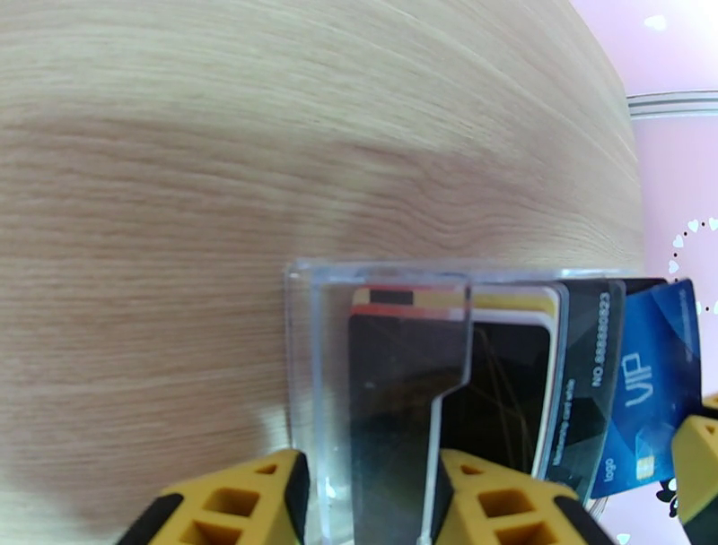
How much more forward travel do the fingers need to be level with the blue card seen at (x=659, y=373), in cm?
1.3 cm
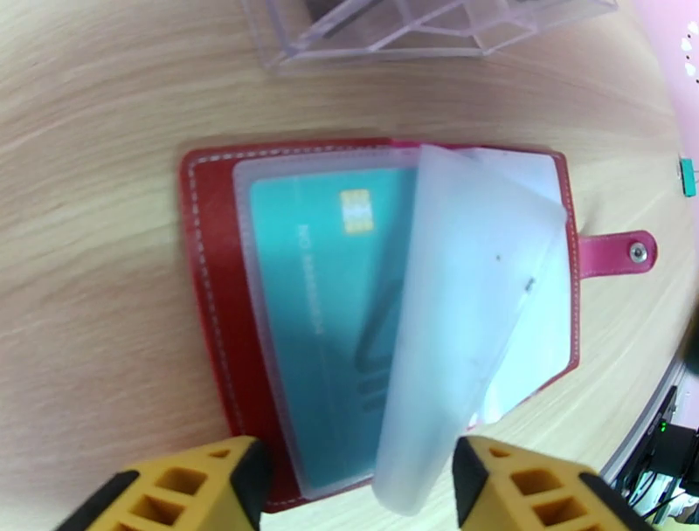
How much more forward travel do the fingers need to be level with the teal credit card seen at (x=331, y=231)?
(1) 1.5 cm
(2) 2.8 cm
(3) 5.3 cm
2
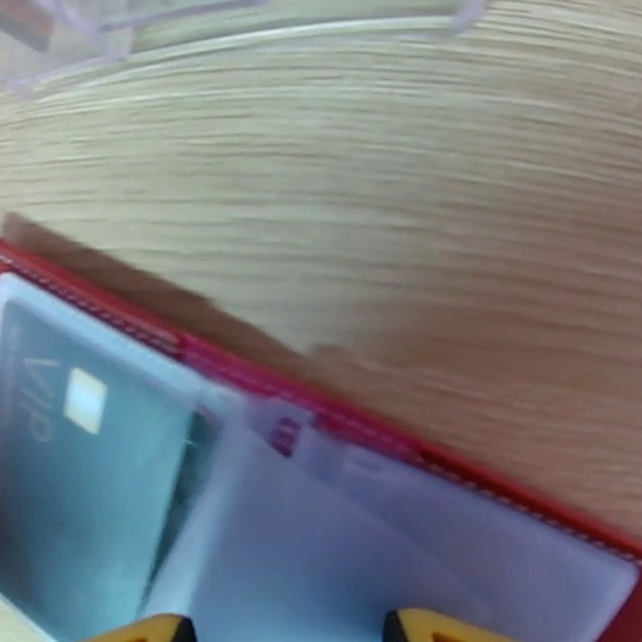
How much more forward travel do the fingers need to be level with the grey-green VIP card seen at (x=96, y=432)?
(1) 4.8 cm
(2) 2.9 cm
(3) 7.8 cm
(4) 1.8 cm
2
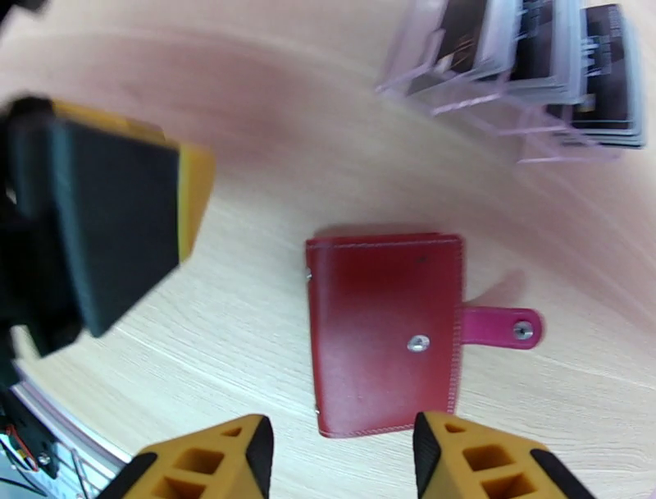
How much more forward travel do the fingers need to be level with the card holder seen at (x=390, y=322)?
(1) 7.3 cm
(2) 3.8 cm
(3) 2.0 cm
1
